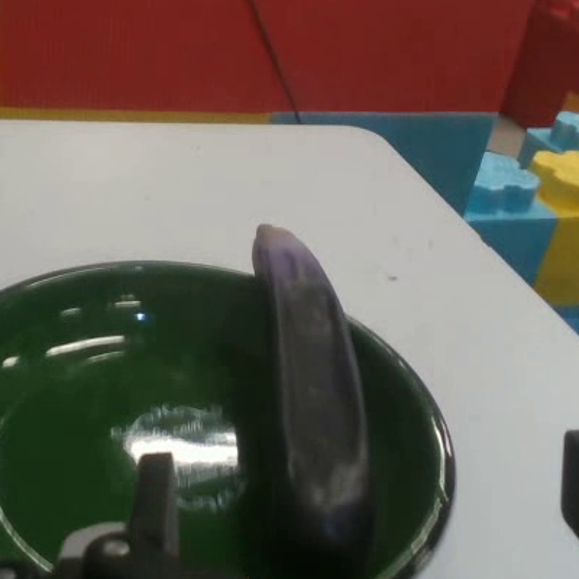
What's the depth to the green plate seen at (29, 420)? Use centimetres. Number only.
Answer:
37.7
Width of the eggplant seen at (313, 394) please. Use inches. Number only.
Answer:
1.4
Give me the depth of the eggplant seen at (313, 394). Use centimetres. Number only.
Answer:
35.3
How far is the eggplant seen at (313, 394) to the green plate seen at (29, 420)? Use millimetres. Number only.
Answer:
122
